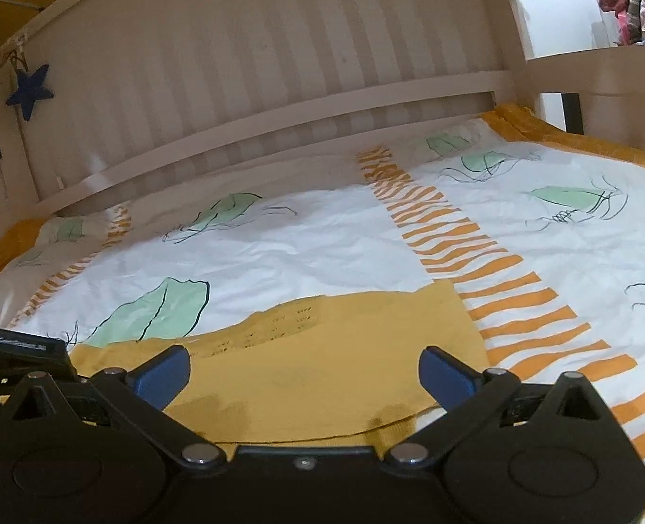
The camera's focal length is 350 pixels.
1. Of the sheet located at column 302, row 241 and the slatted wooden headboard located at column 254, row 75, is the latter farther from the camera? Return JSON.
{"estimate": true}
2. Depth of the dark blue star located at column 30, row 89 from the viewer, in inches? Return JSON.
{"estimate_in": 34.2}
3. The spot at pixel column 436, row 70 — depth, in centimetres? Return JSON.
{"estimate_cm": 94.3}
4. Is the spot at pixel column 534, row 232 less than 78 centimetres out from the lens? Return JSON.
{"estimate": true}
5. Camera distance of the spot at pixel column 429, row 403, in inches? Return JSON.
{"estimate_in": 7.4}
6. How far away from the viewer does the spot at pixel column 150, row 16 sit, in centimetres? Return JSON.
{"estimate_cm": 85.2}
